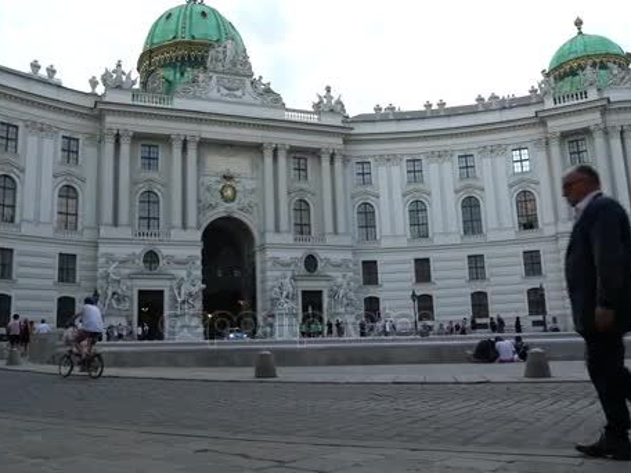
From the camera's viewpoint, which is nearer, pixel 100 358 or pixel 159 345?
pixel 100 358

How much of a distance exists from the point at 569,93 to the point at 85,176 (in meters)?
38.5

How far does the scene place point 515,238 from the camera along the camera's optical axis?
51739mm

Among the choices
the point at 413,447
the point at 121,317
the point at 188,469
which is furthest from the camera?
the point at 121,317

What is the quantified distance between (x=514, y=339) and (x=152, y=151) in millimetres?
33647

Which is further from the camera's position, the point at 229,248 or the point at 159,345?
the point at 229,248

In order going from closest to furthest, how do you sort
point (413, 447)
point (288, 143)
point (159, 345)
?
point (413, 447) → point (159, 345) → point (288, 143)

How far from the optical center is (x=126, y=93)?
47.2m

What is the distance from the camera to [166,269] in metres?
45.4

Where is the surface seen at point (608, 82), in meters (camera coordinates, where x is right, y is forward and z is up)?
(23.86, 52.57, 12.60)

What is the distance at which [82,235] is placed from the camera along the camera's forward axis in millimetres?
44760

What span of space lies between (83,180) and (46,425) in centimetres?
4067

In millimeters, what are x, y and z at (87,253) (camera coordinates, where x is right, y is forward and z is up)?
(-16195, 44679, -1228)

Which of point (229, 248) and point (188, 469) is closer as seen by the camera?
point (188, 469)

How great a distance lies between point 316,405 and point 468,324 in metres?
42.3

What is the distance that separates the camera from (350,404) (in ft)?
33.0

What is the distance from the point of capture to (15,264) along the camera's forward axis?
41.2 m

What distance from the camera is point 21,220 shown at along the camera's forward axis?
42.2 m

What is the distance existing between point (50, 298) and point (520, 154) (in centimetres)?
3835

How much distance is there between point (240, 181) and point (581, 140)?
91.0 feet

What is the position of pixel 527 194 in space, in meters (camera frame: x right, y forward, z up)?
(17.41, 52.65, 3.47)

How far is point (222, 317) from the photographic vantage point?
168ft

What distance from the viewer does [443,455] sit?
18.3 feet
